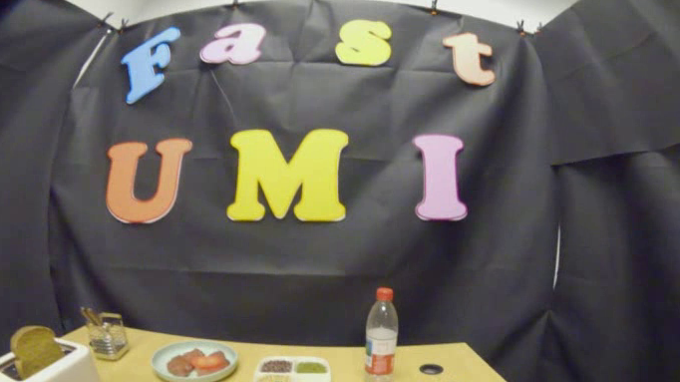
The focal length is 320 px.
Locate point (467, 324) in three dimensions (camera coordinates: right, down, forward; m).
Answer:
(0.413, 0.492, 0.903)

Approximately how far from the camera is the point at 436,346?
0.731 m

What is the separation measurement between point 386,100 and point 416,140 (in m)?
0.188

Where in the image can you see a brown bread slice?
(35,351)

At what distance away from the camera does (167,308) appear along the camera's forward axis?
32.98 inches

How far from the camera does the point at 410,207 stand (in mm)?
958

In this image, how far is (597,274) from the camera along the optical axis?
2.228 ft

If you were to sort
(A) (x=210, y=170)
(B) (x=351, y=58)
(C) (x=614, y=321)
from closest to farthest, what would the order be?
1. (C) (x=614, y=321)
2. (A) (x=210, y=170)
3. (B) (x=351, y=58)

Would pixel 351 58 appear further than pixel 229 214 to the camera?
Yes

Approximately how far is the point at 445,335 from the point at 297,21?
1402 millimetres

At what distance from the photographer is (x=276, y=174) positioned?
96.3cm

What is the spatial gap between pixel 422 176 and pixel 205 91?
0.799m

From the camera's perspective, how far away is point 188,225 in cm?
90.4

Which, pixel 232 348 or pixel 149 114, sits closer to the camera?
pixel 232 348

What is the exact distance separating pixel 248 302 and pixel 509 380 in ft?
3.145

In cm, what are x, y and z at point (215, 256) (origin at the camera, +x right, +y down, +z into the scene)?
(-37.6, 20.6, 89.3)

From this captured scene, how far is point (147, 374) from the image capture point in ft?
1.626

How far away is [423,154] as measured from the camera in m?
0.984
